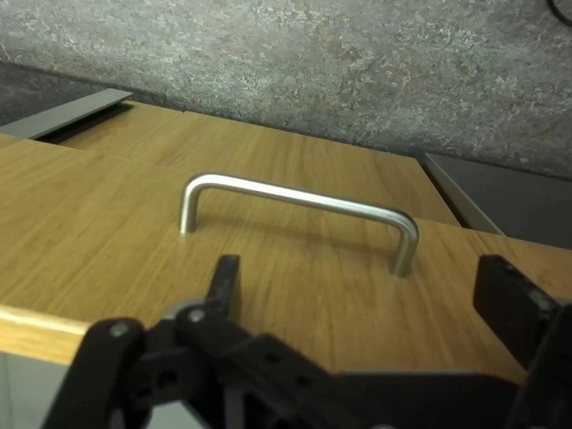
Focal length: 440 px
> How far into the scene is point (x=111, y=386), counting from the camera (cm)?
8.8 cm
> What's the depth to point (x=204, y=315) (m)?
0.114 m
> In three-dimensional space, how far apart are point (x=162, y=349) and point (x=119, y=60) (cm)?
94.1 cm
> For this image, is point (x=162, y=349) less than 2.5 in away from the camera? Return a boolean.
false
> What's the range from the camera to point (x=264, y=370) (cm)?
8.7 cm
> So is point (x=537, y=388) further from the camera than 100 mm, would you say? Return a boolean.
false
